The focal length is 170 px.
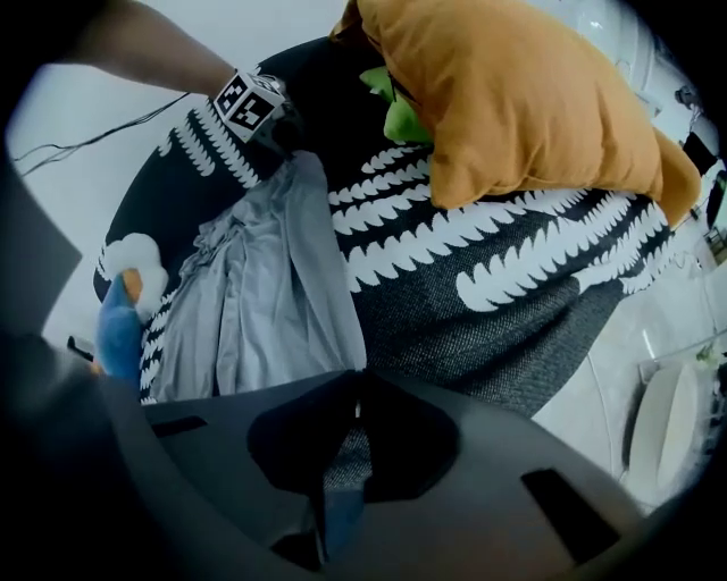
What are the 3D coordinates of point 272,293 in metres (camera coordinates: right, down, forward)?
(-0.098, 0.004, 0.170)

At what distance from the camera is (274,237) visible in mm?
209

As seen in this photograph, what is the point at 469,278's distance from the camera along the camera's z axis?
0.418ft

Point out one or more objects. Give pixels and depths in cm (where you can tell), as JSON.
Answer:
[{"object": "orange pillow", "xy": [512, 102]}, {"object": "black-and-white cushion", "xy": [512, 296], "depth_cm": 11.3}]

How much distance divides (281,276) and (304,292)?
0.040m

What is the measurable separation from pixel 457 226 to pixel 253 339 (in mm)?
222

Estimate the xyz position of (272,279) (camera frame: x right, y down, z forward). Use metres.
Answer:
(-0.102, -0.011, 0.177)

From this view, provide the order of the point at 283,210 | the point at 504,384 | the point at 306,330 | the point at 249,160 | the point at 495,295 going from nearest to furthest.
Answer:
the point at 504,384
the point at 495,295
the point at 306,330
the point at 283,210
the point at 249,160

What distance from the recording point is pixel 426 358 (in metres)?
0.118

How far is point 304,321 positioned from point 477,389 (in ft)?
0.497

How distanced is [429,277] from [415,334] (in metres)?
0.048

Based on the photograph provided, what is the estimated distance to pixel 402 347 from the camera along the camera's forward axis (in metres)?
0.124

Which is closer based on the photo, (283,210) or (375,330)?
(375,330)

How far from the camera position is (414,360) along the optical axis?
0.119 m

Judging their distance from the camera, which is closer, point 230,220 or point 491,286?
point 491,286

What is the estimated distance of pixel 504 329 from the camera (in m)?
0.109

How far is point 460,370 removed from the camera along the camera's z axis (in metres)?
0.108

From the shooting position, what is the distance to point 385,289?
0.470 feet
